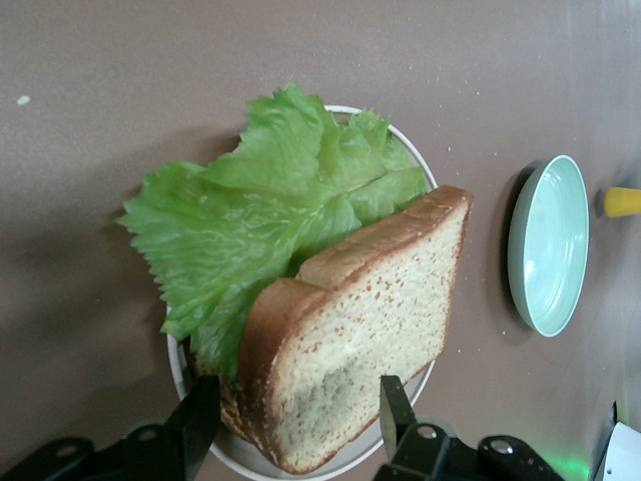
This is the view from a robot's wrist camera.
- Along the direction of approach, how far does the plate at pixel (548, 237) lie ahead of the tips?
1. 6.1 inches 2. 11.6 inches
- 2
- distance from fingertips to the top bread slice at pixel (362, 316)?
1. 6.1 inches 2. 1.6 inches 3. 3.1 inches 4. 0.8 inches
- 2
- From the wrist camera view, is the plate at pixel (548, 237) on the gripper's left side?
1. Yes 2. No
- 2
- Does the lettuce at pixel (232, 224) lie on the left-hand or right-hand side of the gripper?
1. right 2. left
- 2
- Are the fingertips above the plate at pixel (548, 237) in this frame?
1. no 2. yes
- 1
